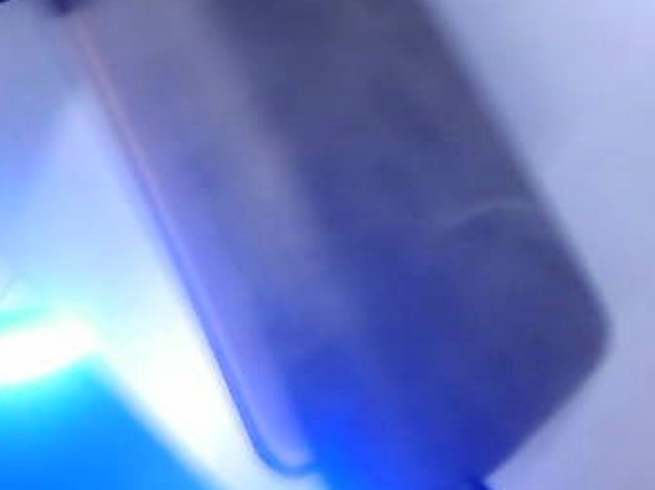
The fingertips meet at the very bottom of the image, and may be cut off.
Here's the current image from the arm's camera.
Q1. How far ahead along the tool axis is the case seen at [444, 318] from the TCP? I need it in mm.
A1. The case seen at [444, 318]: 61 millimetres.

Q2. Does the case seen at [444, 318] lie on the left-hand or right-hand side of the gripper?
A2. Right, that's it.

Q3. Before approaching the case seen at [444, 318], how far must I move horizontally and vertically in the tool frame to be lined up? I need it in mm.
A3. It's 35 millimetres to the right and 32 millimetres down in the gripper's frame.

